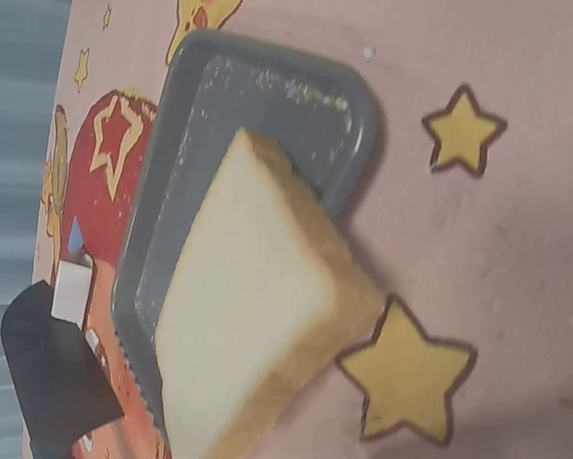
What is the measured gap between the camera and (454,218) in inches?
3.63

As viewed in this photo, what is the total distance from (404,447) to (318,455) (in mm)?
30

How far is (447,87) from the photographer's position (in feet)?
0.309

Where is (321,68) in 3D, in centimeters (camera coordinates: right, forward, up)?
(1.1, 10.9, 4.4)

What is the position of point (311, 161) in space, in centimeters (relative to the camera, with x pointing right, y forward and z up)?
(0.8, 11.6, 1.9)

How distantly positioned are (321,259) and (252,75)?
3.36 inches

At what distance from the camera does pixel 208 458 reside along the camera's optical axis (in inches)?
3.83

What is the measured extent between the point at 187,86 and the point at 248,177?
0.253ft

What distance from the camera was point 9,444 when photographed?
1246 mm

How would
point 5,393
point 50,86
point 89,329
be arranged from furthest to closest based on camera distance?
point 5,393 > point 50,86 > point 89,329

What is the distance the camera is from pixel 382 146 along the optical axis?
106 millimetres

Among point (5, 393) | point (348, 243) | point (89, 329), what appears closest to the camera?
point (348, 243)

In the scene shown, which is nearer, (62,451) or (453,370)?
(453,370)

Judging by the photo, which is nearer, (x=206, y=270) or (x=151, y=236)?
(x=206, y=270)

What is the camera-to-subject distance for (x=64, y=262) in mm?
245

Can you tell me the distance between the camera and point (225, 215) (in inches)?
4.44

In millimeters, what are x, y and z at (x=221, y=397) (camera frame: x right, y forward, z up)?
(-15, 94, -44)

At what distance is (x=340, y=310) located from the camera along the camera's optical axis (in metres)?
0.072

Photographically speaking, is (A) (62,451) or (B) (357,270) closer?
(B) (357,270)

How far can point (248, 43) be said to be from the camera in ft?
0.430

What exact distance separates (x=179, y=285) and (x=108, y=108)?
0.586ft

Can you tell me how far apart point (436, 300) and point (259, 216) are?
46 millimetres

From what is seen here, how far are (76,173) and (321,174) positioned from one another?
0.269 m
